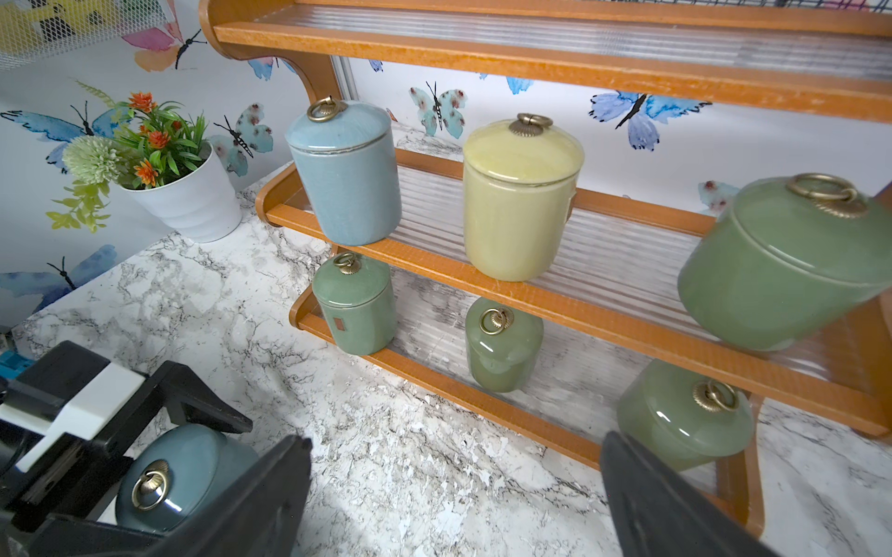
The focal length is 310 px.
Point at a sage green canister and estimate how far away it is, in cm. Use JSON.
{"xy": [351, 281], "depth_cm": 31.0}
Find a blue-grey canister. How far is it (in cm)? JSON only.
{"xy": [339, 138], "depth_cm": 21.4}
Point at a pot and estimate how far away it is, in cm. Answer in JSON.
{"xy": [193, 204], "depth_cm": 46.0}
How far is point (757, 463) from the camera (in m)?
0.26
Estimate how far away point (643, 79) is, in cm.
14.3
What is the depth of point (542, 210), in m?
0.19
